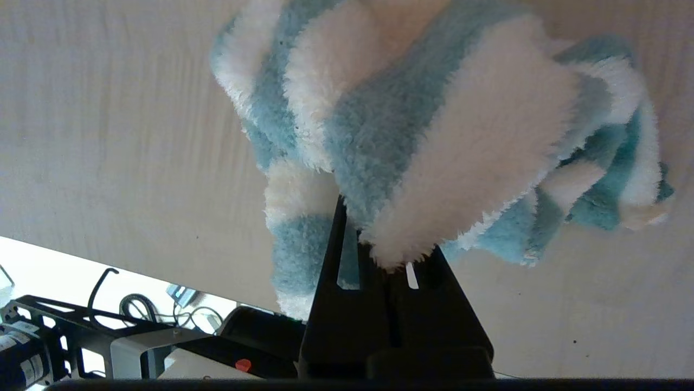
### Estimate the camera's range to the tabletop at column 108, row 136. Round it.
The distance from the camera to the tabletop at column 108, row 136 is 32 cm.

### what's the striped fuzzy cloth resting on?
it's on a pale wood-look surface.

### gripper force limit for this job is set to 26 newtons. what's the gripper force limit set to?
it's set to 26 newtons.

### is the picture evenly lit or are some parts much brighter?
it's uneven, with the lower left corner blown out and much brighter than the rest.

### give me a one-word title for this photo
grasp

